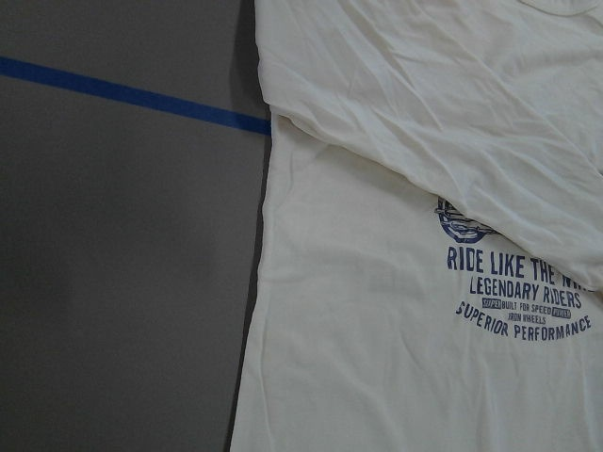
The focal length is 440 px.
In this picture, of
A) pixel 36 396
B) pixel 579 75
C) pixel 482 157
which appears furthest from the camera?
pixel 579 75

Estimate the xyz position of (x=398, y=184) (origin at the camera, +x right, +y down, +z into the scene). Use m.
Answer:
(0.066, -0.031, 0.303)

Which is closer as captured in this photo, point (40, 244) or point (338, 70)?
point (40, 244)

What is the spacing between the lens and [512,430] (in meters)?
0.313

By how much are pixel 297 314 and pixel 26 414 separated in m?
0.149

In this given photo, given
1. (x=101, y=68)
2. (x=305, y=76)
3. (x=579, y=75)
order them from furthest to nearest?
(x=579, y=75)
(x=305, y=76)
(x=101, y=68)

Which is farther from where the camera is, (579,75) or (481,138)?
(579,75)

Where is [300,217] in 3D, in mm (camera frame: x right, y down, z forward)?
(-1, -7, 277)

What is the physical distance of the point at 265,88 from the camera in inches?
10.72

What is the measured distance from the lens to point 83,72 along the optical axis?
0.801 feet

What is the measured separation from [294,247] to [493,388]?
176 millimetres

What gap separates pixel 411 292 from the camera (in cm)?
29.4

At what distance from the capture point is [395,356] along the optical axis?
0.284m

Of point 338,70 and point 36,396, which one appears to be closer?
point 36,396

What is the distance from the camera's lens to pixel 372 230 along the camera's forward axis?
0.954 feet

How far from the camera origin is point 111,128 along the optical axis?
0.808 feet

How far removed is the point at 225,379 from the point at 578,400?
276mm

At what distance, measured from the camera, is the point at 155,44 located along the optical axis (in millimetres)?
260

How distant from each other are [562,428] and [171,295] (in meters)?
0.304

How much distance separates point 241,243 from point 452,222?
154 mm

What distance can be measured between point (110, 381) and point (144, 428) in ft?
0.104

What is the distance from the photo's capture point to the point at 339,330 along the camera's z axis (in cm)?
27.3

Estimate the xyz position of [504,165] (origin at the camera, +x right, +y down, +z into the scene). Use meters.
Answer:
(0.157, -0.049, 0.339)
